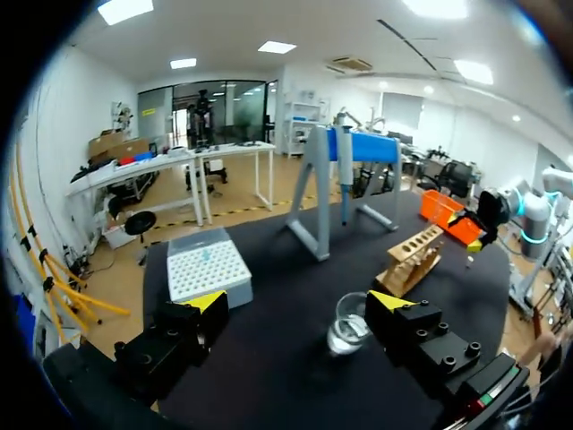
What's the distance from my viewpoint to the tip box at (208, 270), in centimetres?
Answer:
approx. 27.2 cm
What's the distance from my viewpoint to pixel (245, 277), in centimetres?
Answer:
approx. 27.2 cm
What's the distance from my viewpoint to pixel (443, 226), in centimetres?
Answer:
approx. 57.9 cm
What's the distance from my viewpoint to pixel (417, 127), in centimetres?
Answer:
approx. 422.6 cm
What's the distance from my viewpoint to pixel (257, 356), in centimetres?
Answer:
approx. 22.1 cm
